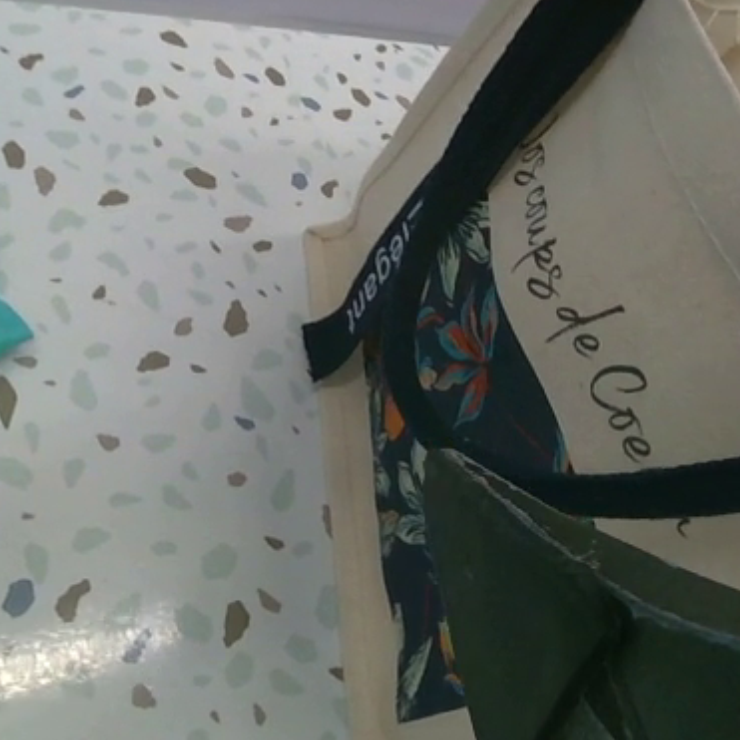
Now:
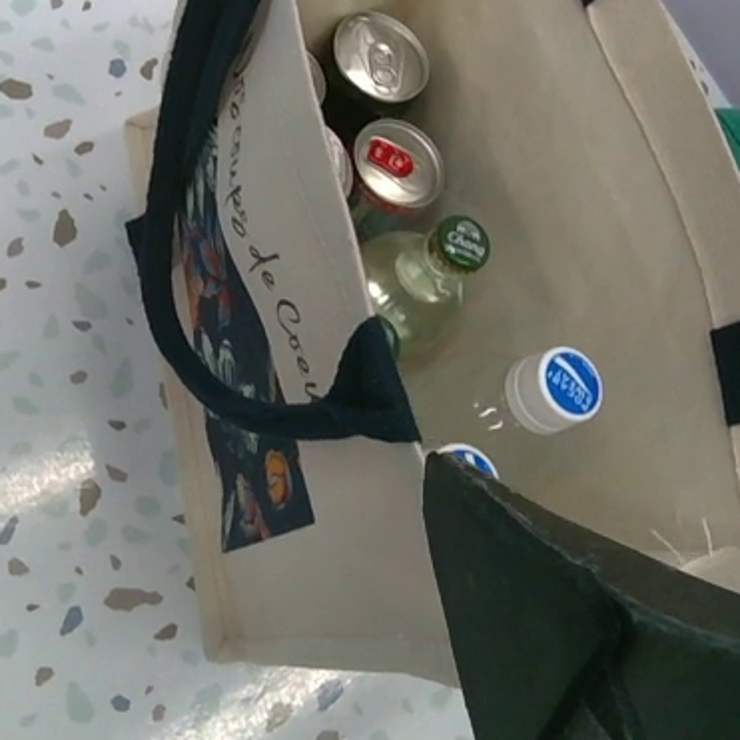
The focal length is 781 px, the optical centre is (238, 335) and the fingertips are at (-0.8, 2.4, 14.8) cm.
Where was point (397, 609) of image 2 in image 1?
out of view
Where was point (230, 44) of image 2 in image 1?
[539, 103]
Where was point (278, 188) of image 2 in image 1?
[645, 223]
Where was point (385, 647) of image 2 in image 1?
out of view
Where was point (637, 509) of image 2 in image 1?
out of view
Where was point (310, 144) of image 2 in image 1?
[736, 153]
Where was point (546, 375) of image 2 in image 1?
out of view
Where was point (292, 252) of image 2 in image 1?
[654, 299]
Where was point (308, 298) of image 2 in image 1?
[674, 354]
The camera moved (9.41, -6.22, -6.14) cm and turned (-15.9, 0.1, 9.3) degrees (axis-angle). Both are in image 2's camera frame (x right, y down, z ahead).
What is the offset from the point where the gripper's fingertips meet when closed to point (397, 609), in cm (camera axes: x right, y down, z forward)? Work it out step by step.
In image 1: out of view, so can't triangulate
Estimated depth ≈ 24.7 cm
Right of the camera = (x - centre x) · depth / focal length = (397 - 238) · 24.7 / 781 = 5.0 cm
Down from the camera = (y - centre y) · depth / focal length = (609 - 335) · 24.7 / 781 = 8.7 cm
Offset = (right, down, depth) - fingertips = (5.0, 8.7, 24.7) - (-0.8, 2.4, 14.8) = (5.8, 6.3, 9.9) cm
Between the fingers? no
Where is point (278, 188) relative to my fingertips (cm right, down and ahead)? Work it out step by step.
In image 1: (645, 223)
Lens distortion: small
With the camera's turn undone = (645, 223) rotated by (15.9, -0.1, -9.3) degrees = (638, -86)
Disparity in x = 638 - 278 = 360 px
Pixels from centre = 638 - 238 = 400 px
Depth = (focal length · move right - pixels from centre · move ahead) / disparity = (781 · 9.41 - 400 · (-6.14)) / 360 = (7349.21 - (-2456)) / 360 = 9805.21 / 360 = 27.2 cm
Right of the camera = (x - centre x) · depth / focal length = (278 - 238) · 27.2 / 781 = 1.4 cm
Down from the camera = (y - centre y) · depth / focal length = (188 - 335) · 27.2 / 781 = -5.1 cm
Offset = (right, down, depth) - fingertips = (1.4, -5.1, 27.2) - (-0.8, 2.4, 14.8) = (2.2, -7.5, 12.4) cm
Between the fingers? no
